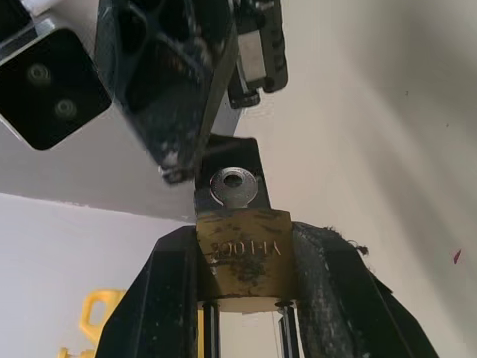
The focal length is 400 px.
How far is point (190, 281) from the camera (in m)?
0.074
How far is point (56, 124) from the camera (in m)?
0.160
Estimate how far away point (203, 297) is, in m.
0.088
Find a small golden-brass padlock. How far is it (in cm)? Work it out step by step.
Position in the image: (246, 243)
Edges: (245, 209), (248, 311)
Apparent size = √((248 − 245)² + (311 − 209)²) = 102 px
True size ≈ 2.5 cm
Depth = focal length × true size / apparent size = 400 × 2.5 / 102 = 9.8 cm
